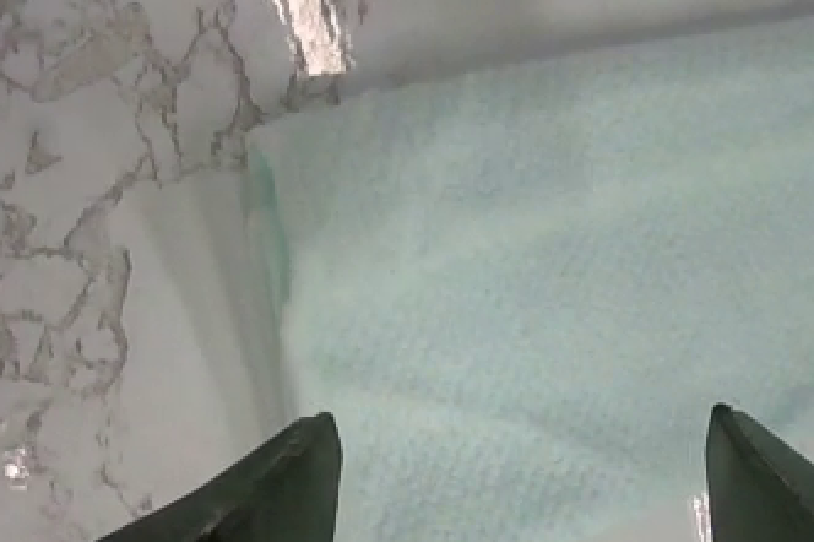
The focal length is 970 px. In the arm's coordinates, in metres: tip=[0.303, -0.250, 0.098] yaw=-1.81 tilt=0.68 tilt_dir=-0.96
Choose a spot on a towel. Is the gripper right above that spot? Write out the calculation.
Towel: at (550, 258)
Spot straight below the gripper: (355, 279)
Gap right in the image ~ 0.049 m
Gap up in the image ~ -0.002 m
Image right, in the arm's axes = (cos(yaw), sin(yaw)) = (cos(-1.81), sin(-1.81)) = (-0.237, -0.972)
Image up, in the arm's axes = (-sin(yaw), cos(yaw)) = (0.972, -0.237)
Move = gap right * image right + gap up * image up = 0.049 * (-0.237, -0.972) + (-0.002) * (0.972, -0.237) = (-0.014, -0.047) m
New position = tip + move = (0.303, -0.250) + (-0.014, -0.047) = (0.289, -0.297) m
Length of the move = sqrt((-0.014)**2 + (-0.047)**2) = 0.049 m
Lined up (within 0.02 m)? 0.049 >= 0.02, so no
